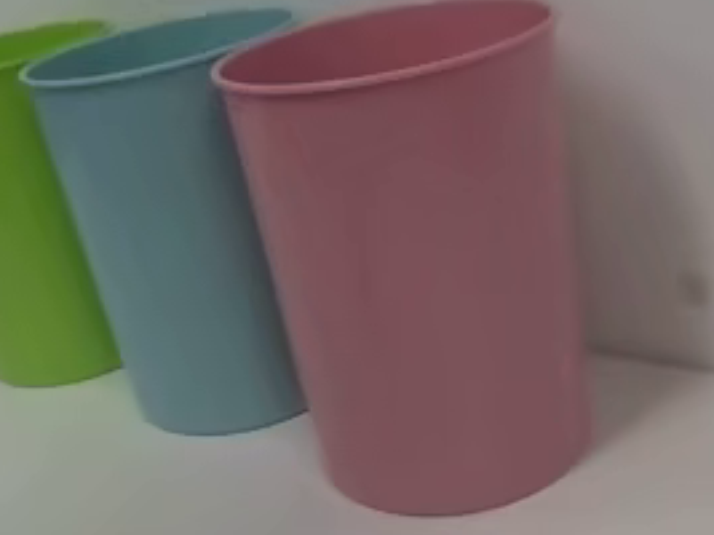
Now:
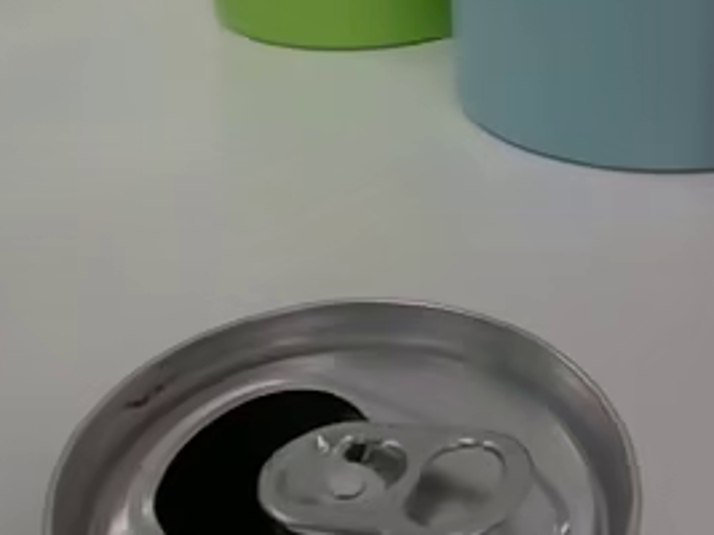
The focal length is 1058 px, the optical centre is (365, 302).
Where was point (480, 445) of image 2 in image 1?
out of view
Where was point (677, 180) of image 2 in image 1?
[250, 433]
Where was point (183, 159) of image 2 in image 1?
out of view
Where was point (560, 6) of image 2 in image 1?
[161, 357]
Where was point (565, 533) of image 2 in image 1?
out of view
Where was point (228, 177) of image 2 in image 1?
out of view
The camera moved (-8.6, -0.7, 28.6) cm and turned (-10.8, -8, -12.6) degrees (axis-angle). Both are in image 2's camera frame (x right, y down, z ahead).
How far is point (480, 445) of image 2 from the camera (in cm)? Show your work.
In image 1: out of view, so can't triangulate
Depth by eye ≈ 9.7 cm
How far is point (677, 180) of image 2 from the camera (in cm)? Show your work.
In image 1: (250, 433)
Lens distortion: small
With the camera's turn undone = (250, 433) rotated by (10.8, 8, 12.6) degrees = (394, 222)
Disparity in x = 394 - 677 = -283 px
Pixels from centre = 394 - 365 = 29 px
Depth = (focal length · move right - pixels from centre · move ahead) / disparity = (1058 · (-8.6) - 29 · 28.6) / (-283) = (-9098.8 - 829.4) / (-283) = -9928.2 / (-283) = 35.1 cm
